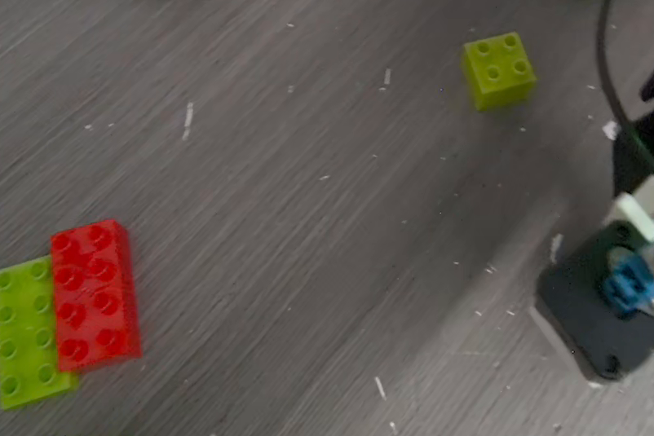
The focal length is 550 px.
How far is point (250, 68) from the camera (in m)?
0.324
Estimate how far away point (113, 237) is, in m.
0.267
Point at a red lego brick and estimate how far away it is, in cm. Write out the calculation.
Location: (90, 251)
Edges: (84, 227), (100, 366)
Size in the image = √((100 - 84)² + (366 - 227)²) = 140 px
Physical size ≈ 6.3 cm
Distance = focal length × physical size / size in the image = 550 × 6.3 / 140 = 24.8 cm
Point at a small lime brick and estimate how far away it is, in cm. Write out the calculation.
Location: (498, 68)
Edges: (491, 38), (507, 104)
Size in the image = √((507 - 491)² + (104 - 38)²) = 68 px
Physical size ≈ 3.6 cm
Distance = focal length × physical size / size in the image = 550 × 3.6 / 68 = 29.1 cm
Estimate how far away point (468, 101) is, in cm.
31.5
